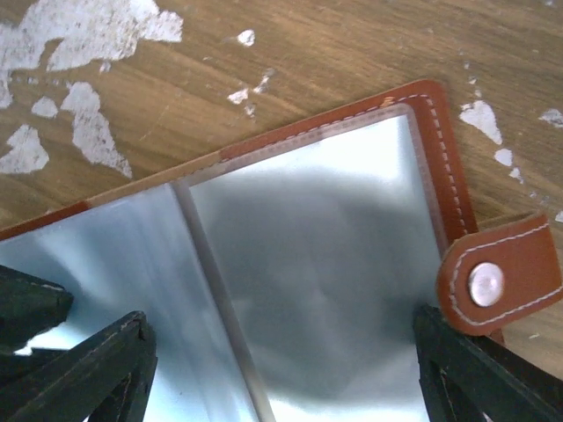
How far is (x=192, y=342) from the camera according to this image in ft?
0.329

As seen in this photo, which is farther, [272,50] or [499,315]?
[272,50]

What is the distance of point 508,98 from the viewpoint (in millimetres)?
91

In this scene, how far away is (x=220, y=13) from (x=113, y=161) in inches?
2.05

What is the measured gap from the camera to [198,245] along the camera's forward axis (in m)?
0.097

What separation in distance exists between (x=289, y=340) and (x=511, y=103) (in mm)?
89

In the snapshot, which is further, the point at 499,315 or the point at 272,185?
the point at 272,185

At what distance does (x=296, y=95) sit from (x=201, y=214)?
42 mm

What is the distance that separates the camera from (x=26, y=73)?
10.0cm

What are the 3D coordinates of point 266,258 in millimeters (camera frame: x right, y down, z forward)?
(-5, 13, 97)

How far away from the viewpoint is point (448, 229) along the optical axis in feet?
0.307

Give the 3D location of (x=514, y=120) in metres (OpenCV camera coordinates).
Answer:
(0.062, -0.025, 0.092)

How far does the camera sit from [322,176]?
0.306 feet

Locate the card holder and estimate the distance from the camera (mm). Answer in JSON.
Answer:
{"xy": [317, 237], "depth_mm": 95}

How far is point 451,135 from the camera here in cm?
9.1

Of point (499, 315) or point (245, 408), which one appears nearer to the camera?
point (499, 315)

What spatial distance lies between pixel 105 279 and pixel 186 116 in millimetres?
53

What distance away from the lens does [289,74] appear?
95mm
